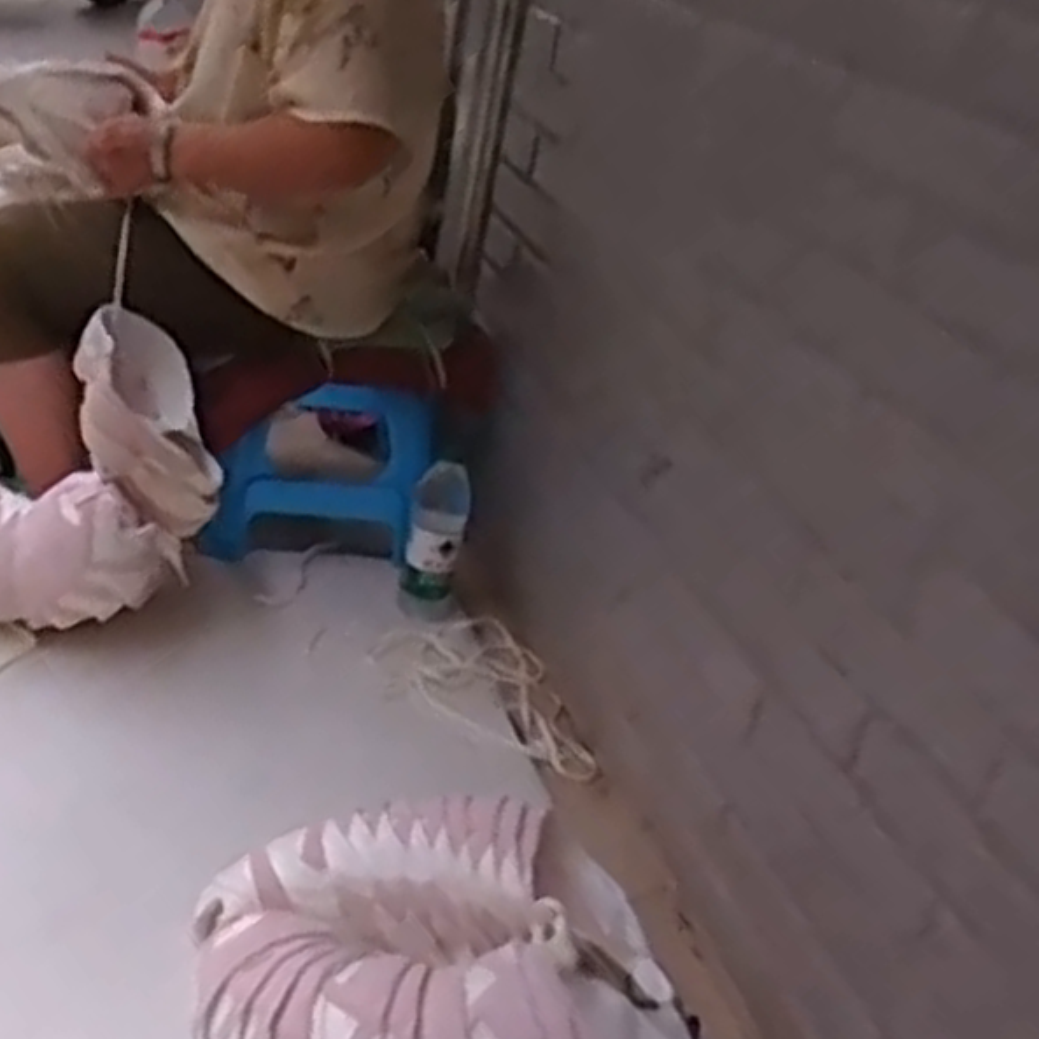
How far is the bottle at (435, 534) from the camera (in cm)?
156.1
